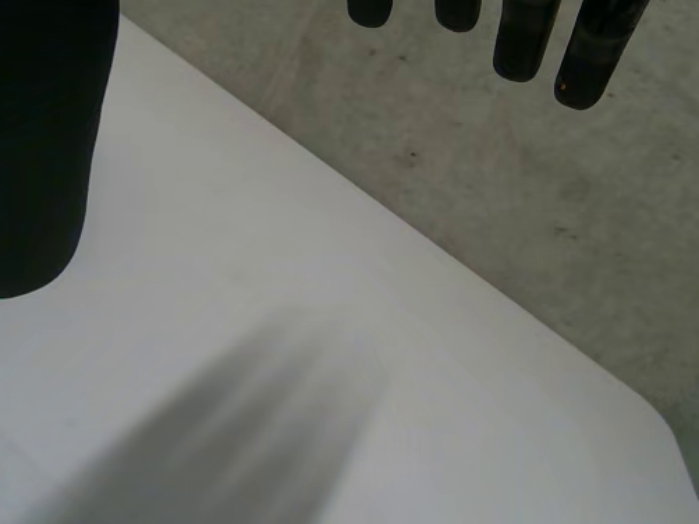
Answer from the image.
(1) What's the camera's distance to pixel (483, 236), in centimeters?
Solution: approximately 69.3 cm
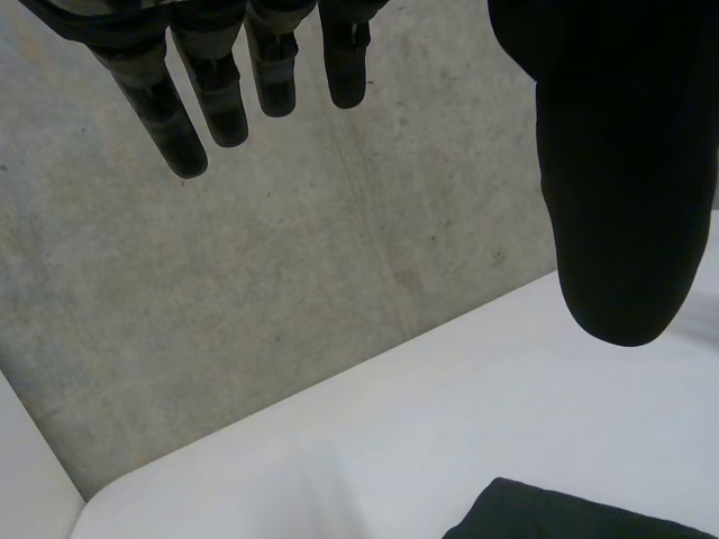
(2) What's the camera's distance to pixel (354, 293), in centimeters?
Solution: approximately 74.0 cm
